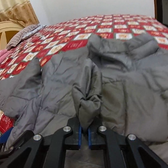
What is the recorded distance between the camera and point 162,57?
7.23 inches

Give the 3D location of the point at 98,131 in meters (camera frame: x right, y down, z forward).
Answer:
(0.012, 0.039, 0.072)

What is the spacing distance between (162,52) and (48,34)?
0.766 m

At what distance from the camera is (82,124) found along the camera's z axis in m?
0.081

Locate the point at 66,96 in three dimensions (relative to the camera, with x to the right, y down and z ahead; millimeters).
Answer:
(-31, 22, 170)

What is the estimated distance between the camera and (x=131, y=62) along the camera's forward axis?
19.8 centimetres

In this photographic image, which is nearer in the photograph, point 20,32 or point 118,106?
point 118,106

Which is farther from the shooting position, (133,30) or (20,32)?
(20,32)

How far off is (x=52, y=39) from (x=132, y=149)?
641 millimetres

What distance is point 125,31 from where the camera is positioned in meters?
0.395

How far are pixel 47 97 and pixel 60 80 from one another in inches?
1.87

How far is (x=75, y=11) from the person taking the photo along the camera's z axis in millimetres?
1678

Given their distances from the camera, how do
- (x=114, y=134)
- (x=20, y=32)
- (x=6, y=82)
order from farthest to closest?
(x=20, y=32)
(x=6, y=82)
(x=114, y=134)

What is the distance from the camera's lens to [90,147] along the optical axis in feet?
0.198

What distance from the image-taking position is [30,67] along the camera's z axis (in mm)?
212

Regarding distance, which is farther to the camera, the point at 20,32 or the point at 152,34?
the point at 20,32

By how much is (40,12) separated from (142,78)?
8.038ft

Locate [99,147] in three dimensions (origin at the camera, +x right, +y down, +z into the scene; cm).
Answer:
(1.2, 4.8, 6.0)

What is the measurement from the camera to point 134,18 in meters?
0.636

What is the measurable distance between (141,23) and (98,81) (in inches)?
27.89

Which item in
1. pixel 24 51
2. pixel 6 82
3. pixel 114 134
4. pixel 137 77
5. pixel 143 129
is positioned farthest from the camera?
pixel 24 51

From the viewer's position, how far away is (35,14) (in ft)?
4.575

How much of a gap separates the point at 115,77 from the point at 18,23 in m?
1.881
